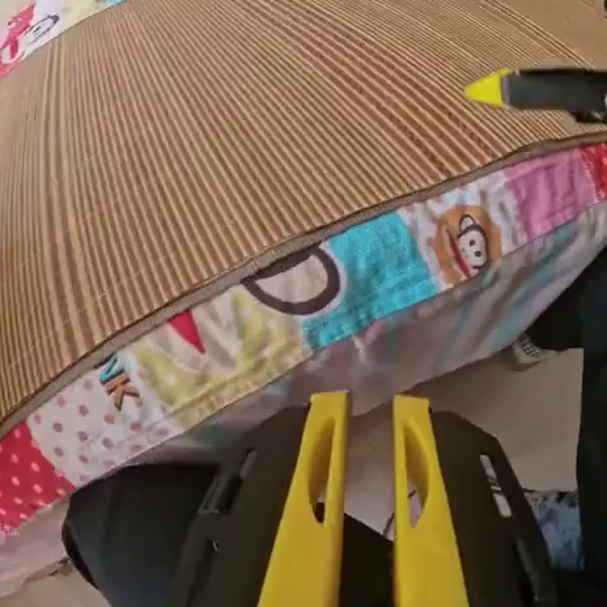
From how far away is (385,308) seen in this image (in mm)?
323

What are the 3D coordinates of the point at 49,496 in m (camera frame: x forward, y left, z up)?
(0.287, 0.261, -0.165)

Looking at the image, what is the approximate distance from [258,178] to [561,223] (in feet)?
1.029

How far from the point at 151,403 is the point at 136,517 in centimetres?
10.2

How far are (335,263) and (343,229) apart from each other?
3.1 centimetres

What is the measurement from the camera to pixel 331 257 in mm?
317

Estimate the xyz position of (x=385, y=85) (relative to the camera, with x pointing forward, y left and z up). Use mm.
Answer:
(399, -82, 260)

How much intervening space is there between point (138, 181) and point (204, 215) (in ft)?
0.354

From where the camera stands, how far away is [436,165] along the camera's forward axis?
0.338m

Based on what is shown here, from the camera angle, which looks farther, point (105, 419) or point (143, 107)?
point (143, 107)

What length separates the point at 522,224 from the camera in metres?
0.333

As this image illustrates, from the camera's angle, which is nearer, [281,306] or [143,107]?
[281,306]

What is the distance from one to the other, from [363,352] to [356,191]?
0.497ft

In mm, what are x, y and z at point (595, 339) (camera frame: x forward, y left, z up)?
(392, -383, -26)

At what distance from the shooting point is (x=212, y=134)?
393 millimetres

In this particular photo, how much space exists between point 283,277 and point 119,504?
24.8cm

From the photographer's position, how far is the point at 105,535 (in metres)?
0.266

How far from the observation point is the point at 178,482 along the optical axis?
0.312 m

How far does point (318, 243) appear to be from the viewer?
1.045ft

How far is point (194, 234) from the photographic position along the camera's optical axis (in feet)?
1.097
